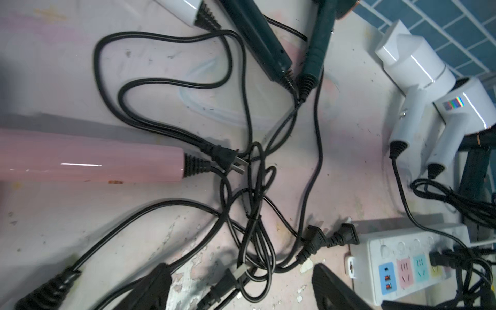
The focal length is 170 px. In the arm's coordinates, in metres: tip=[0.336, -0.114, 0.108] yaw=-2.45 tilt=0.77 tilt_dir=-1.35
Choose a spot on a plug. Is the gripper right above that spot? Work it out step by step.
Plug: pixel (230, 282)
Where the gripper would land: (209, 239)
Gap right in the image ≈ 0.021 m
Gap up in the image ≈ -0.037 m
Image right, in the arm's axes = (cos(yaw), sin(yaw)) = (cos(-2.45), sin(-2.45)) = (-0.770, -0.638)
Image up, in the arm's axes = (-sin(yaw), cos(yaw)) = (0.638, -0.770)
Move = gap right * image right + gap up * image up = 0.021 * (-0.770, -0.638) + (-0.037) * (0.638, -0.770) = (-0.040, 0.015) m
New position = tip + move = (0.336, -0.114) + (-0.040, 0.015) = (0.296, -0.099) m
Length of the move = sqrt((-0.040)^2 + 0.015^2) = 0.043 m
Lined up (within 0.02 m)? 0.043 >= 0.02, so no
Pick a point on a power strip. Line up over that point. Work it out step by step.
Power strip: pixel (390, 269)
Where the gripper would land: (209, 239)
Gap right in the image ≈ 0.247 m
Gap up in the image ≈ -0.053 m
Image right, in the arm's axes = (cos(yaw), sin(yaw)) = (cos(-2.45), sin(-2.45)) = (-0.770, -0.638)
Image up, in the arm's axes = (-sin(yaw), cos(yaw)) = (0.638, -0.770)
Move = gap right * image right + gap up * image up = 0.247 * (-0.770, -0.638) + (-0.053) * (0.638, -0.770) = (-0.224, -0.117) m
New position = tip + move = (0.336, -0.114) + (-0.224, -0.117) = (0.112, -0.231) m
Length of the move = sqrt((-0.224)^2 + (-0.117)^2) = 0.253 m
Lined up before the move (within 0.02 m)? 0.253 >= 0.02, so no
